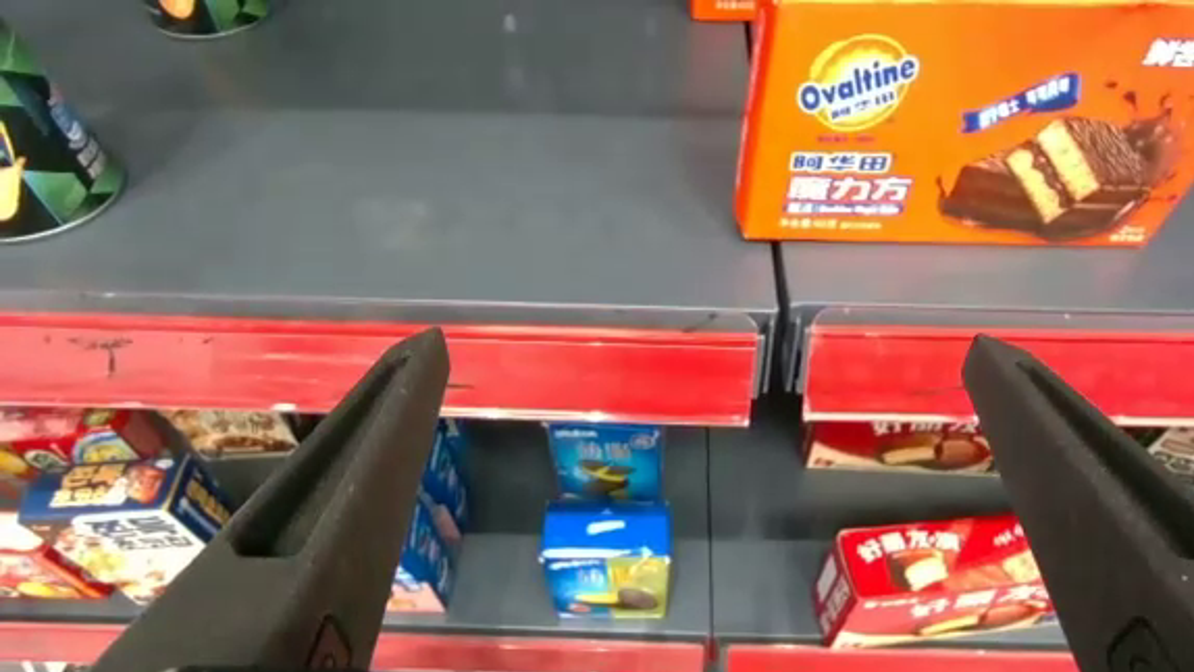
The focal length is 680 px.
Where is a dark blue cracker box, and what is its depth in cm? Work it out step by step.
Location: (608, 454)
Edge pixels: (553, 460), (659, 463)
Size in the image = sqrt((659 - 553)^2 + (463 - 460)^2) = 106 px
Actual size ≈ 9.5 cm
Distance = focal length * actual size / size in the image = 680 * 9.5 / 106 = 60.9 cm
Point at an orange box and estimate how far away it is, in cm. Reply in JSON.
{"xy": [978, 123], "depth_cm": 23.9}
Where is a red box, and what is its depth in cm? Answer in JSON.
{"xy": [922, 581], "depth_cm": 49.3}
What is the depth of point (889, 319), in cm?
26.0
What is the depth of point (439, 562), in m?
0.575
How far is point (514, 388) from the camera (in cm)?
27.1
